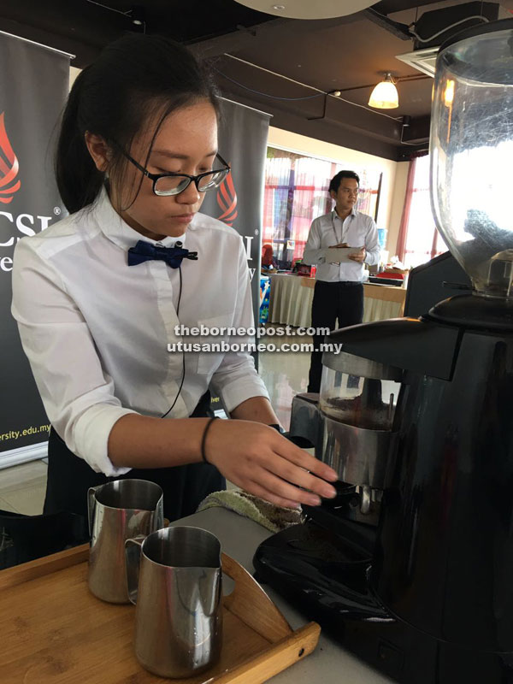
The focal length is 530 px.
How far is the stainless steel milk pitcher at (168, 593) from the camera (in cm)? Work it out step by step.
Endpoints: (173, 526), (180, 678)
Real span ≈ 13.7 cm
Span in the image = √((180 - 173)² + (678 - 526)²) = 152 px
Distance from the camera = focal length · real span / span in the image = 530 · 13.7 / 152 = 47.8 cm
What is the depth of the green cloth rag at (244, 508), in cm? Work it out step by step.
Endpoints: (205, 498), (299, 523)
Real span ≈ 15.3 cm
Span in the image = √((299 - 205)² + (523 - 498)²) = 97 px
Distance from the camera = focal length · real span / span in the image = 530 · 15.3 / 97 = 83.6 cm
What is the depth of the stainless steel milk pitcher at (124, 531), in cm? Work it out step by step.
Endpoints: (126, 478), (126, 604)
Real span ≈ 13.7 cm
Span in the image = 604 - 478 = 126 px
Distance from the camera = focal length · real span / span in the image = 530 · 13.7 / 126 = 57.6 cm
